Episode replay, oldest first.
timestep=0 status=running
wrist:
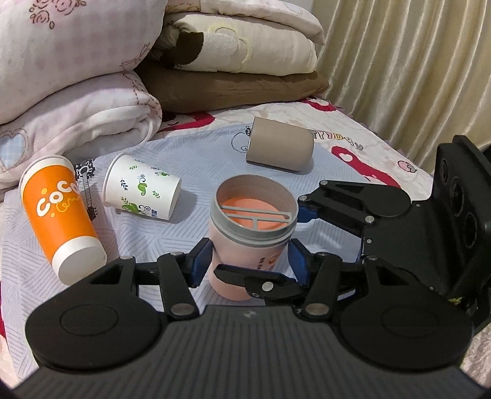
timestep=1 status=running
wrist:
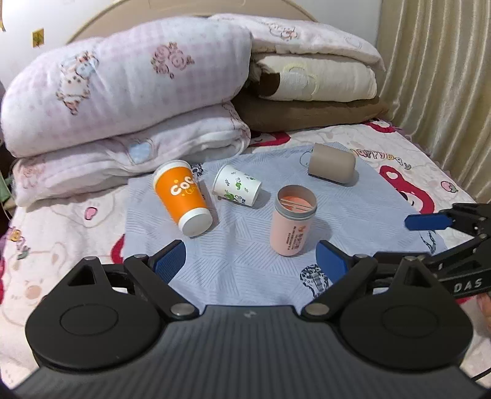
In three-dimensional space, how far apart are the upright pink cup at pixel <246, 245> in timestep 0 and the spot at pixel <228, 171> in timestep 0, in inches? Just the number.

9.2

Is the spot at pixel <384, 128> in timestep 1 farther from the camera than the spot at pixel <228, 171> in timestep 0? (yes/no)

yes

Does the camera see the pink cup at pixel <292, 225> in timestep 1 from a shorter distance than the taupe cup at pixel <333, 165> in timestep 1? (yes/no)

yes

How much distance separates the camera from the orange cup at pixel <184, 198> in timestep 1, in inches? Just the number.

14.7

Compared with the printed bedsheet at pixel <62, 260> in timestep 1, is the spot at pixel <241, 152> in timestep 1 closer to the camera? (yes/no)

no

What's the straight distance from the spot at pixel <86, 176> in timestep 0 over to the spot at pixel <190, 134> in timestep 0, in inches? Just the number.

7.7

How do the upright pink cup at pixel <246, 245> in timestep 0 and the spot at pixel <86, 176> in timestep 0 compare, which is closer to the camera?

upright pink cup at pixel <246, 245> in timestep 0

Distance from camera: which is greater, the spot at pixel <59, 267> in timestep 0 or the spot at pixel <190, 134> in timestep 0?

spot at pixel <190, 134> in timestep 0

